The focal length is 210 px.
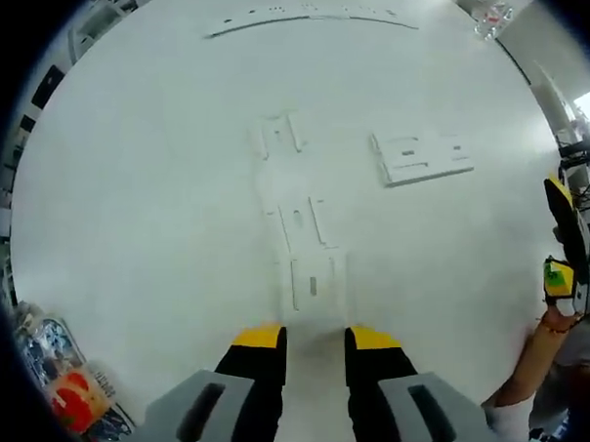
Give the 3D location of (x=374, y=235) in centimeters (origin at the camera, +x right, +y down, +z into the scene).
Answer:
(5.9, 1.1, 14.4)

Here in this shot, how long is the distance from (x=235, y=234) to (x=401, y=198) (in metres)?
0.130

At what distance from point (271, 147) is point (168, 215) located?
0.326 feet

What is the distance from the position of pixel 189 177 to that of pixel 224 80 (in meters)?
0.104

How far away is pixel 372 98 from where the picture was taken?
158mm

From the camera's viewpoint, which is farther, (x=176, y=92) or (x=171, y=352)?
(x=176, y=92)

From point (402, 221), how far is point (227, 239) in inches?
5.26

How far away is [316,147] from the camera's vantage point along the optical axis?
0.152 meters

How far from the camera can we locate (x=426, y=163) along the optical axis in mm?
150

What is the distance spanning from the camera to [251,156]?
0.151m

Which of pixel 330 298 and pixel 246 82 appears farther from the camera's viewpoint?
pixel 246 82

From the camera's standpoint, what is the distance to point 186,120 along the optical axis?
157mm

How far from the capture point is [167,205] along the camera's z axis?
0.487ft

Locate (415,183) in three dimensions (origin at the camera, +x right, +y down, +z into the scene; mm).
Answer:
(99, -32, 149)

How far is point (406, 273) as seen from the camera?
14.0 cm

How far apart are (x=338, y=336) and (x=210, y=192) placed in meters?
0.145

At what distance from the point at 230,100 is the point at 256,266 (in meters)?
0.147

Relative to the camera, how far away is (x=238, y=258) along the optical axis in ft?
0.470

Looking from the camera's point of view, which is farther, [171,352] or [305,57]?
[305,57]

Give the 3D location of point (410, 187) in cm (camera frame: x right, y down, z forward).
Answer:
(9.4, -2.8, 14.8)

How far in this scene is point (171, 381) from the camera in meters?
0.131
